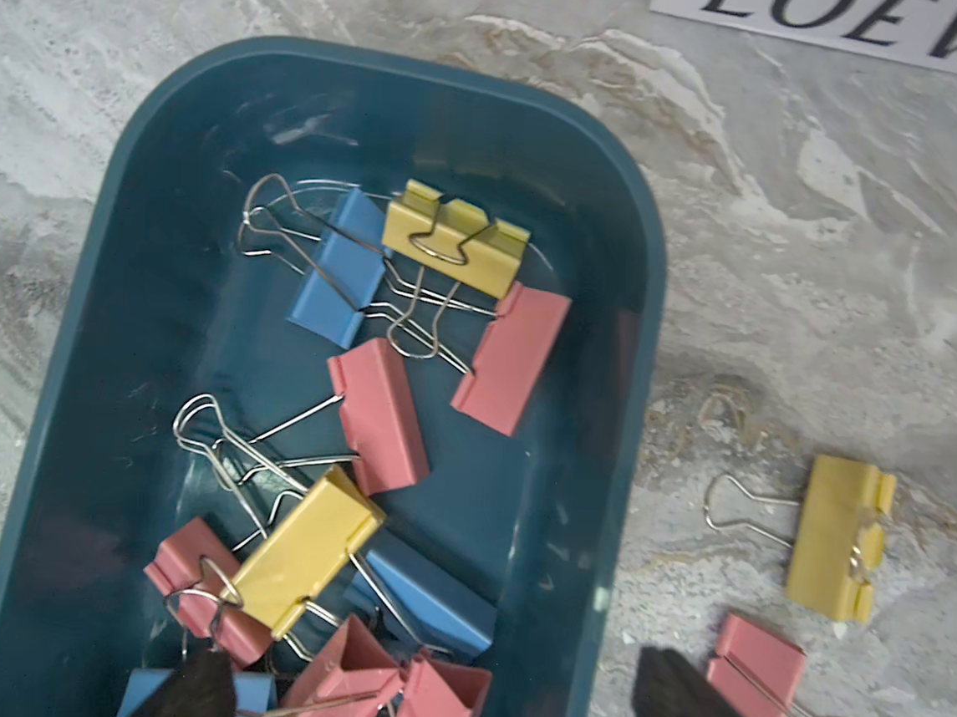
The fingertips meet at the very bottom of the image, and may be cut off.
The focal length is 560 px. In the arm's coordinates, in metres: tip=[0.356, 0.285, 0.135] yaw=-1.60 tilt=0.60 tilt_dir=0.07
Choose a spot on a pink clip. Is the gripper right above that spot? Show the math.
Pink clip: at (511, 353)
Where the gripper would land: (461, 549)
Error right in the picture ≈ 0.018 m
Error up in the picture ≈ 0.068 m
Picture right, in the arm's axes = (cos(yaw), sin(yaw)) = (cos(-1.60), sin(-1.60)) = (-0.029, -1.000)
Picture up, in the arm's axes = (-sin(yaw), cos(yaw)) = (1.000, -0.029)
Move = error right × picture right + error up × picture up = 0.018 × (-0.029, -1.000) + 0.068 × (1.000, -0.029) = (0.067, -0.020) m
Target = tip + move = (0.356, 0.285) + (0.067, -0.020) = (0.423, 0.265) m
Length of the move = √(0.067² + (-0.020)²) = 0.070 m
Lined up (within 0.02 m)? 0.070 ≥ 0.02, so no
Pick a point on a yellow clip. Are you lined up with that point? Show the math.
Yellow clip: at (473, 249)
Where the gripper would land: (461, 549)
Error right in the picture ≈ 0.004 m
Error up in the picture ≈ 0.101 m
Picture right, in the arm's axes = (cos(yaw), sin(yaw)) = (cos(-1.60), sin(-1.60)) = (-0.029, -1.000)
Picture up, in the arm's axes = (-sin(yaw), cos(yaw)) = (1.000, -0.029)
Move = error right × picture right + error up × picture up = 0.004 × (-0.029, -1.000) + 0.101 × (1.000, -0.029) = (0.101, -0.007) m
Target = tip + move = (0.356, 0.285) + (0.101, -0.007) = (0.457, 0.278) m
Length of the move = √(0.101² + (-0.007)²) = 0.101 m
Lined up (within 0.02 m)? 0.101 ≥ 0.02, so no
